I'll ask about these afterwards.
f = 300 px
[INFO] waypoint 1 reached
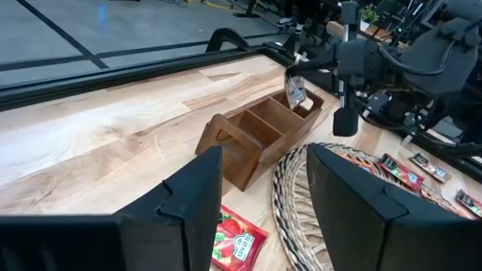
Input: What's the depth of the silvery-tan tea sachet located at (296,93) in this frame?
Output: Approx. 46.4 cm.
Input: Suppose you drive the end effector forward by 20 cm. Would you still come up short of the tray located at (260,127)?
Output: Yes.
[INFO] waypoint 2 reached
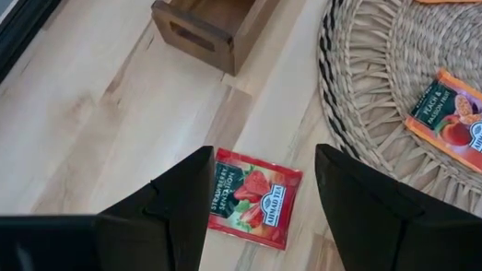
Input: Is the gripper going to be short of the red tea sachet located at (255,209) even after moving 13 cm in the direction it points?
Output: No.
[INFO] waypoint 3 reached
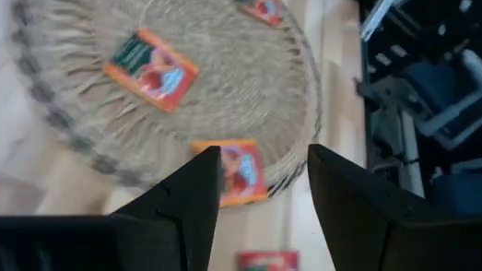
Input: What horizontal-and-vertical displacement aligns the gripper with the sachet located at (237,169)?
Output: 1.3 cm to the left, then 10.9 cm down.
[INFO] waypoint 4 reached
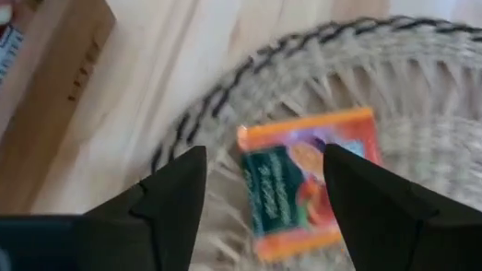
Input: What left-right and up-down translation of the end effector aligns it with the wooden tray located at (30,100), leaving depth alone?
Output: 9.2 cm to the left, then 1.8 cm up.
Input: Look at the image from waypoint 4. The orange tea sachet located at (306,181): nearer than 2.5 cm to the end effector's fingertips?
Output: No.
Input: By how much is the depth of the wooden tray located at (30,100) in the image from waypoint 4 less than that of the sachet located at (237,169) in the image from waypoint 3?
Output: 19.1 cm.
